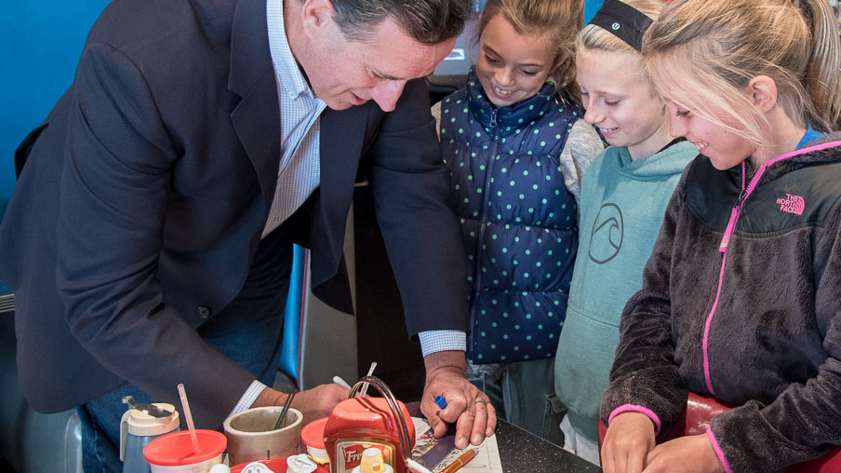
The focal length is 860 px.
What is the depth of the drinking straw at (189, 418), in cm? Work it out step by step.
Edges: (179, 383), (197, 452)
Real size ≈ 8.6 cm
Apparent size = √((197 - 179)² + (452 - 383)²) = 71 px
Depth = focal length · real size / apparent size = 860 · 8.6 / 71 = 104.2 cm
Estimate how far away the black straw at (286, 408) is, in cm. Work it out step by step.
Edges: (291, 392), (278, 429)
Real size ≈ 5.4 cm
Apparent size = √((291 - 278)² + (429 - 392)²) = 39 px
Depth = focal length · real size / apparent size = 860 · 5.4 / 39 = 119.1 cm
